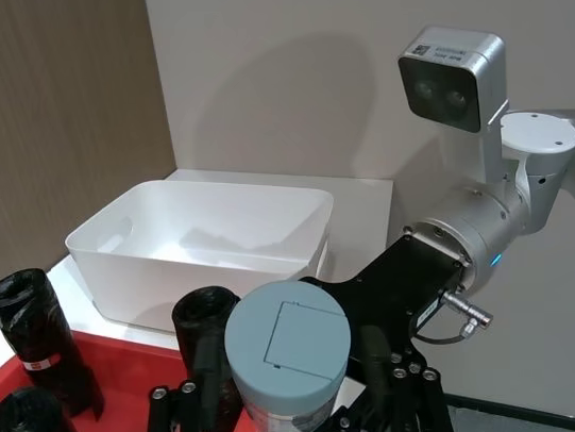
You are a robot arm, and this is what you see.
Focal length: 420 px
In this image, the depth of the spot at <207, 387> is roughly 16.1 centimetres.
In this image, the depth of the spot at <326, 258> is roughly 61.2 centimetres.
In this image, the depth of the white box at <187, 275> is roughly 43.6 centimetres.
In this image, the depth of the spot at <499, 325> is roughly 94.1 centimetres.
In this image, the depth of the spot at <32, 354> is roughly 33.7 centimetres.
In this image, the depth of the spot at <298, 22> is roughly 73.3 centimetres.
